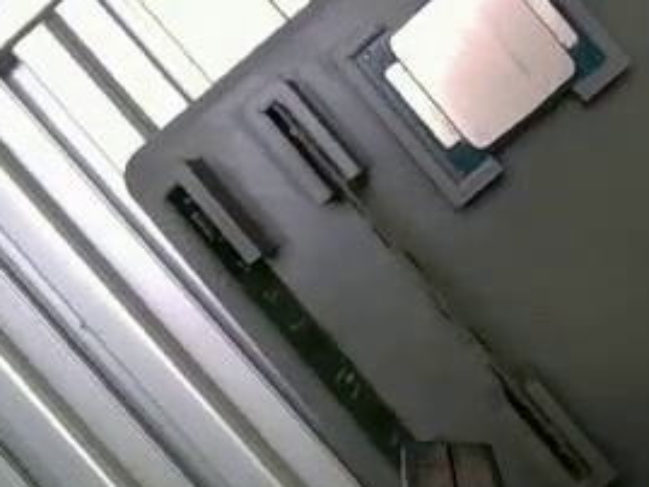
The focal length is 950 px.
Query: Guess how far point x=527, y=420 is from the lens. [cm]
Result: Roughly 26.7 cm from the viewpoint.
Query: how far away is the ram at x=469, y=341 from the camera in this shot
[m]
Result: Its depth is about 0.283 m.
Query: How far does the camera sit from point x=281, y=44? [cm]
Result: It's roughly 28.5 cm from the lens.
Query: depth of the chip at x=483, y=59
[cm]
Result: About 26.4 cm from the camera.
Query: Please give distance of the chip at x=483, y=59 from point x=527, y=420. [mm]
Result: I'd say 103 mm.
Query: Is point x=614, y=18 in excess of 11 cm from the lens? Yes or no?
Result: yes
